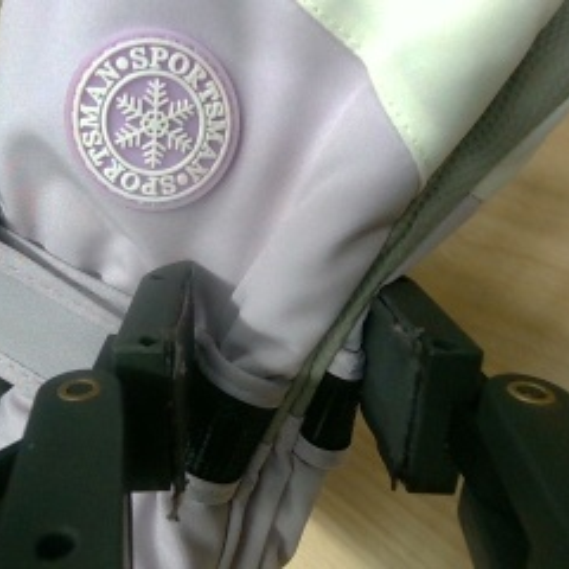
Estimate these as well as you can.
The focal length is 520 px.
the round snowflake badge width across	28 mm.
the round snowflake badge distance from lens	85 mm.
